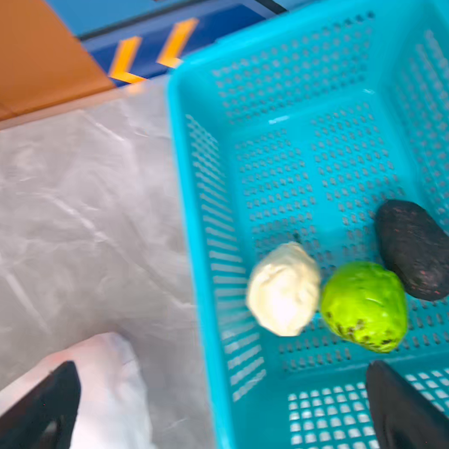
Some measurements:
Side to side, the width of the cream-white fruit seen at 284,282 is about 7 cm.
The Euclidean distance from the cream-white fruit seen at 284,282 to the black fruit seen at 418,252 measures 12 cm.
The 3D distance between the basket seen at 347,107 and the bright green fruit seen at 364,314 comes to 24 cm.
From the viewpoint of this photo, the cream-white fruit seen at 284,282 is 26 cm away.
Depth comparison of the basket seen at 347,107 and the black fruit seen at 418,252: the farther is the basket.
